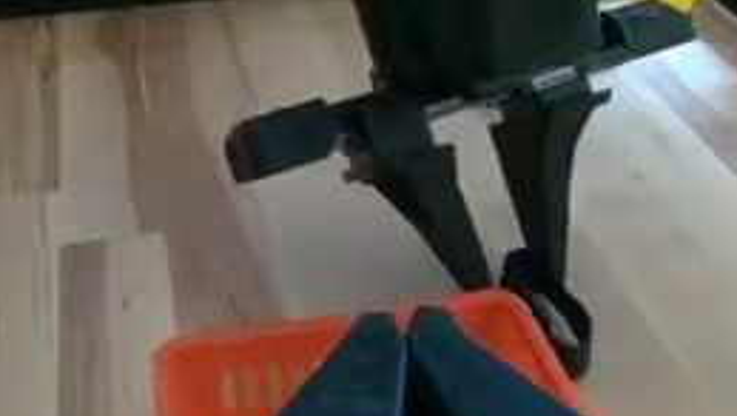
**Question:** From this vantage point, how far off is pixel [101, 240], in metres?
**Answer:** Approximately 0.387 m

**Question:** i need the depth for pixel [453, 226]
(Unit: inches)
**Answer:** Approximately 13.4 in

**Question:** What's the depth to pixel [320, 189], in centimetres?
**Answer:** Approximately 42.3 cm

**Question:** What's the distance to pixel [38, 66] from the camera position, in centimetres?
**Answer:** Approximately 50.0 cm

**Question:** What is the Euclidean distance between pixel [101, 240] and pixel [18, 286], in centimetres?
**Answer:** Approximately 4.0 cm

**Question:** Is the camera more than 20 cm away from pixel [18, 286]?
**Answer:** Yes

